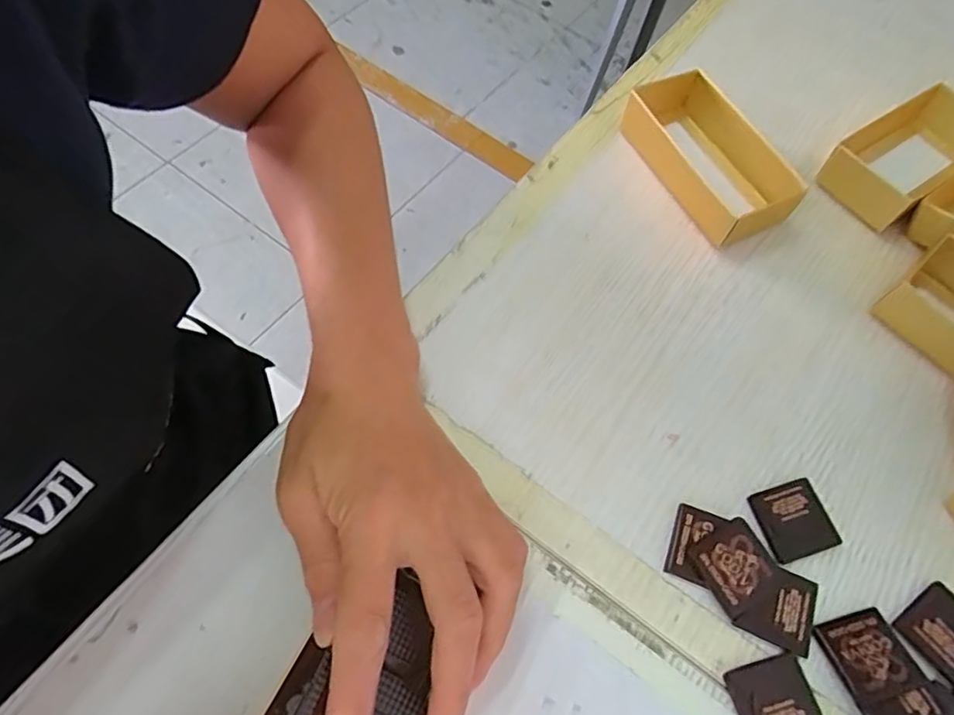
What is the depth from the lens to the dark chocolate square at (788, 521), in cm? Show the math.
Opposite edges: (776, 486), (811, 555)
Physical size across the view ≈ 3.8 cm
Apparent size = √((811 - 776)² + (555 - 486)²) = 77 px
Focal length ≈ 610 px
Depth = focal length · physical size / apparent size = 610 · 3.8 / 77 = 30.1 cm
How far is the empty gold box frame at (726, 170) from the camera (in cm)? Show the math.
Opposite edges: (650, 81), (770, 226)
Physical size across the view ≈ 12.0 cm
Apparent size = √((770 - 650)² + (226 - 81)²) = 188 px
Depth = focal length · physical size / apparent size = 610 · 12.0 / 188 = 38.9 cm
